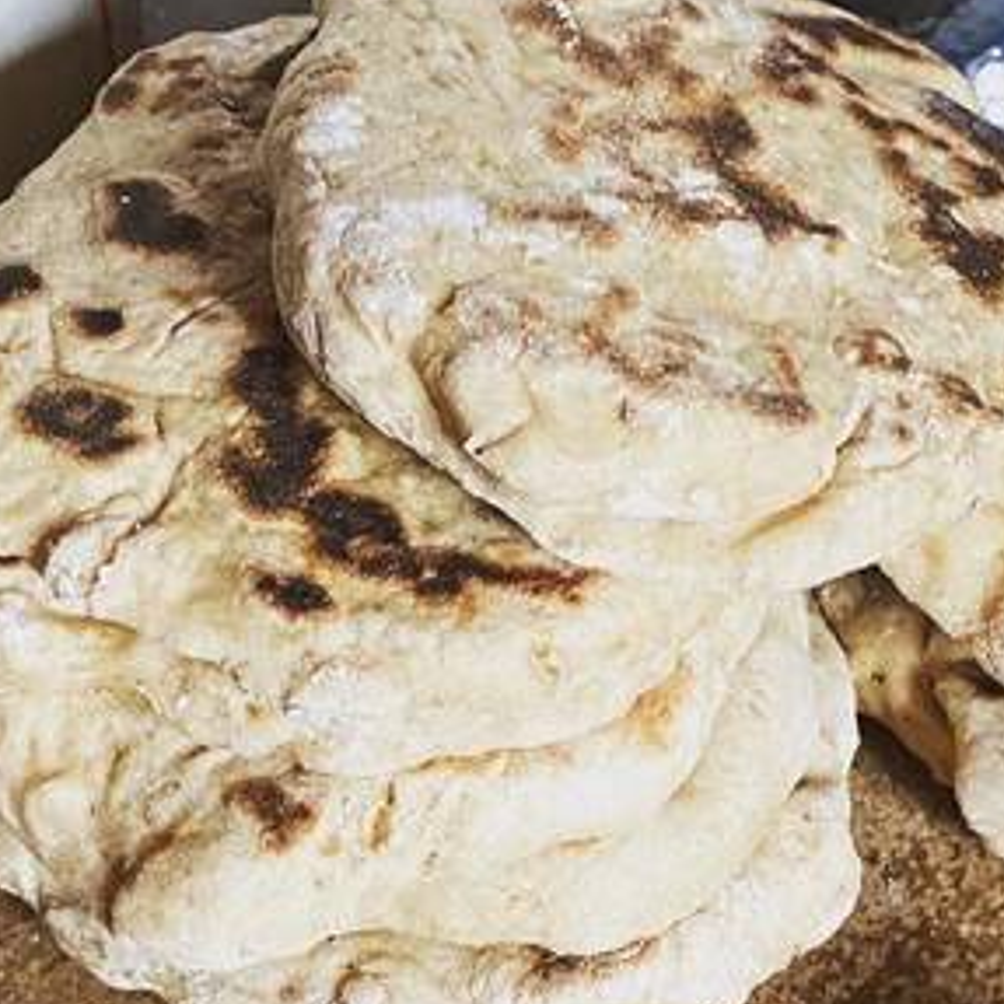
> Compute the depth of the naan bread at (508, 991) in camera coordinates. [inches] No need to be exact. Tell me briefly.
The depth of the naan bread at (508, 991) is 18 inches.
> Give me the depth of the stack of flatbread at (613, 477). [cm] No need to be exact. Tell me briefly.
The stack of flatbread at (613, 477) lies at roughly 43 centimetres from the camera.
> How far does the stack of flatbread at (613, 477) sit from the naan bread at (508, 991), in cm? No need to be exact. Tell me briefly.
From the naan bread at (508, 991) to the stack of flatbread at (613, 477) it is 7 centimetres.
